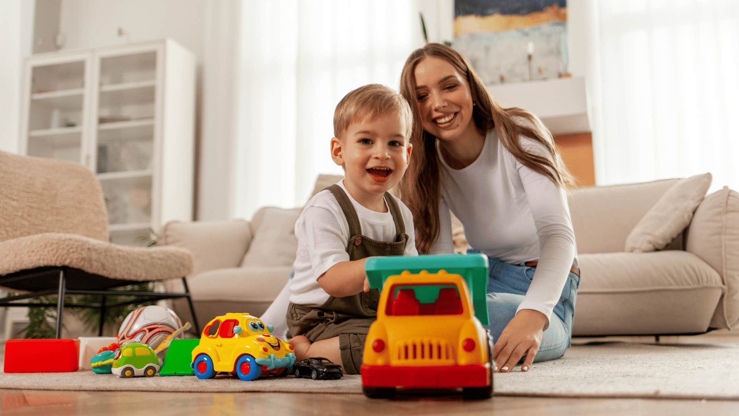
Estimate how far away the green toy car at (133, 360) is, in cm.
117.3
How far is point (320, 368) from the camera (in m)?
0.994
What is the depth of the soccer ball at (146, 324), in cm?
138.6
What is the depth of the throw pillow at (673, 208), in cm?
208.8
